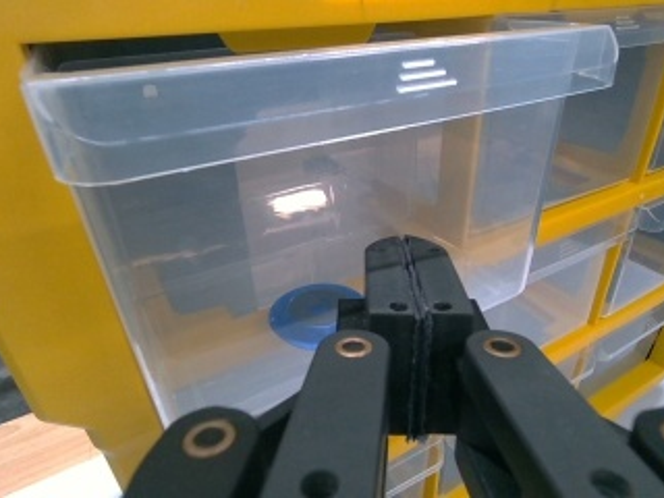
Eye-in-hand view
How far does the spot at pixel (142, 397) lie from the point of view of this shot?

Close to 0.123 m.

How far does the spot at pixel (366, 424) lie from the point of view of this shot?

Close to 0.058 m.

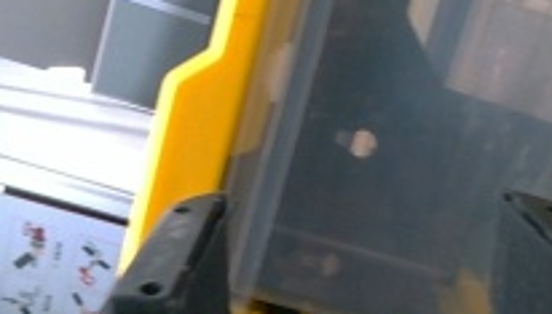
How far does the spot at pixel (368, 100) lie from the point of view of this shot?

Close to 0.136 m.

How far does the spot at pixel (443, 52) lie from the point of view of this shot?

Close to 0.134 m.

